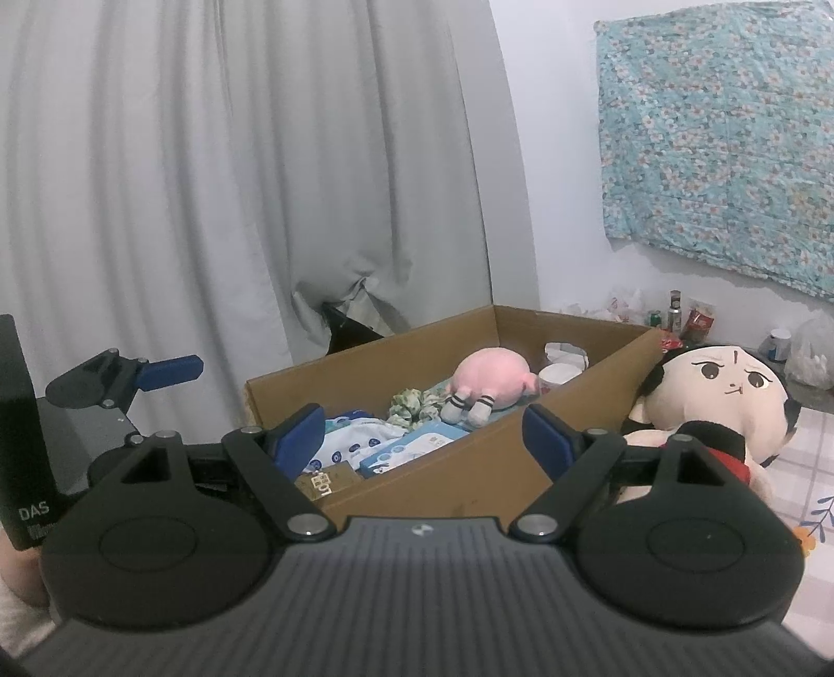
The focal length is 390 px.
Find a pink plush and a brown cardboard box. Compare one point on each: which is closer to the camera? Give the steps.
Pink plush: pixel (493, 377), depth ≈ 45.6 cm
Brown cardboard box: pixel (485, 473), depth ≈ 25.5 cm
Compare the depths: 25.5 < 45.6
Closer to the camera: brown cardboard box
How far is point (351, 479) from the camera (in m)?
0.362
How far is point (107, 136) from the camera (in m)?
0.869
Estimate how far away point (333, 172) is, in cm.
140.8
